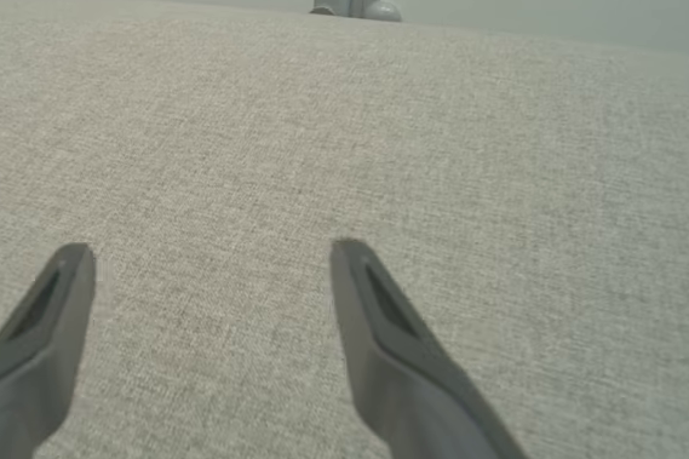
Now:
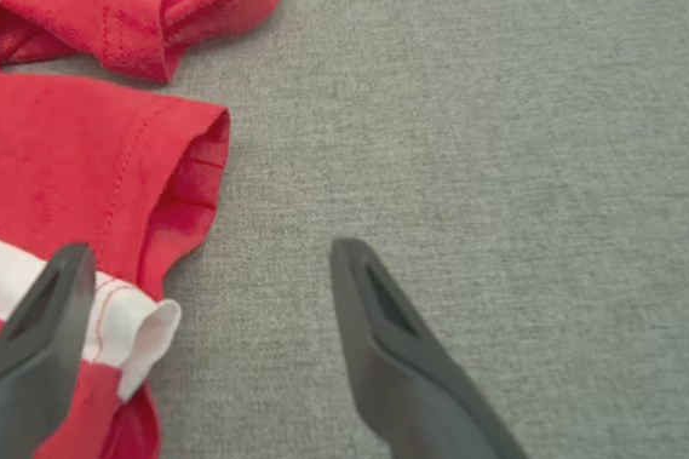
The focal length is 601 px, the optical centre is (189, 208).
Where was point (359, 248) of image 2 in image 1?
on the gripper
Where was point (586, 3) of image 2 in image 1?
out of view
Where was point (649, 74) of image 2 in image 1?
out of view
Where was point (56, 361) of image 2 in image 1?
on the gripper
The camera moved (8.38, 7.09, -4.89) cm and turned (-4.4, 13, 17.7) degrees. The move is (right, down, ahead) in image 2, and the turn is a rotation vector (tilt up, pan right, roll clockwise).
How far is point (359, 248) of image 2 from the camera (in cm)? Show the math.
Match in image 1: it moves with the camera, so can't triangulate
Estimated depth ≈ 10.1 cm
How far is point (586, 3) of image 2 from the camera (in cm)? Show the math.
Match in image 1: out of view, so can't triangulate
Estimated depth ≈ 19.6 cm
